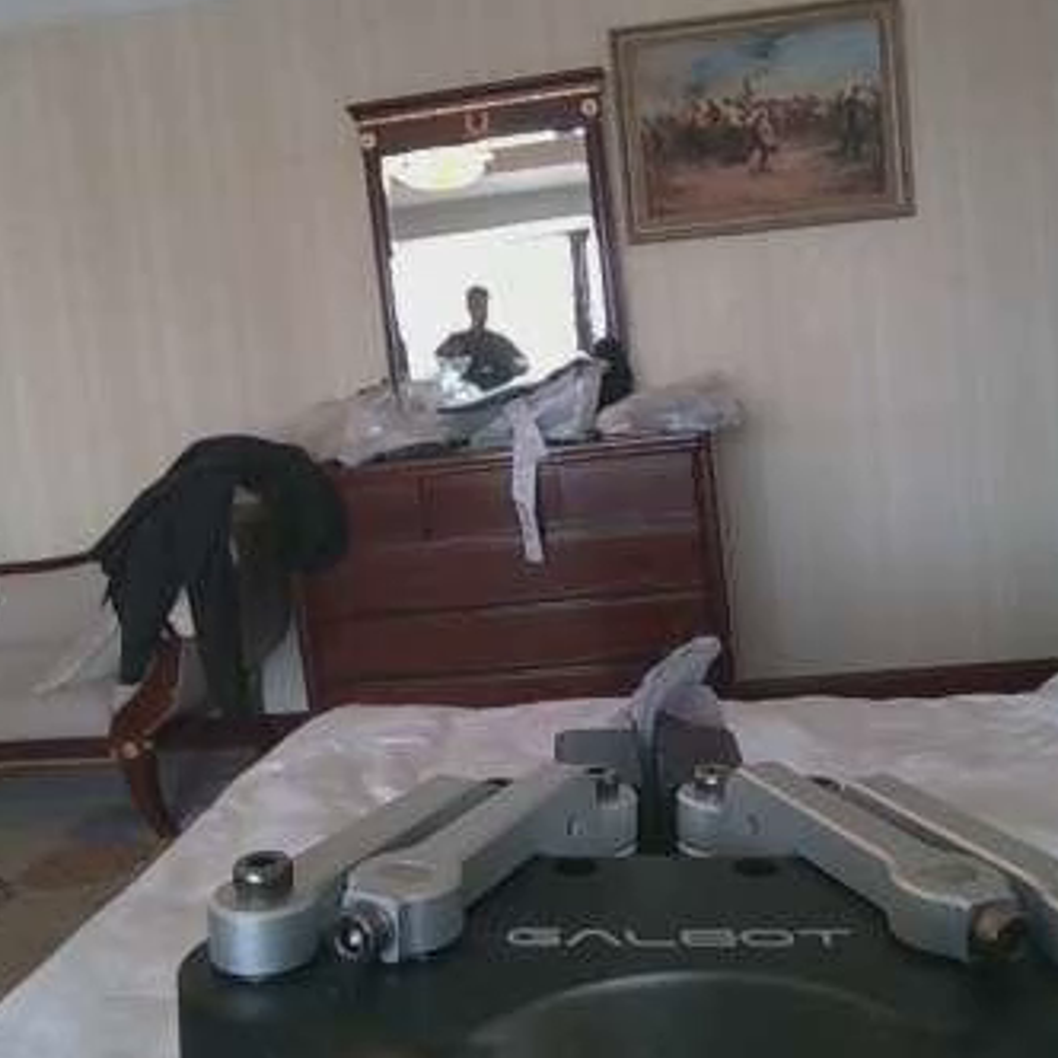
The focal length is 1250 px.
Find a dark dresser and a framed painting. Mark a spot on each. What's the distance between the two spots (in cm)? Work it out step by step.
Dark dresser: at (438, 613), depth ≈ 334.8 cm
Framed painting: at (763, 119), depth ≈ 355.0 cm
Offset in the image plane ≈ 165.1 cm
Depth offset = 355.0 − 334.8 = 20.2 cm
Total distance = √(offset in the image plane² + depth offset²) = √(165.1² + 20.2²) = 166.3 cm
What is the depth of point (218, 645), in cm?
305.2
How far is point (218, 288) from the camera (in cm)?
385.7
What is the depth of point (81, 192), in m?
3.892
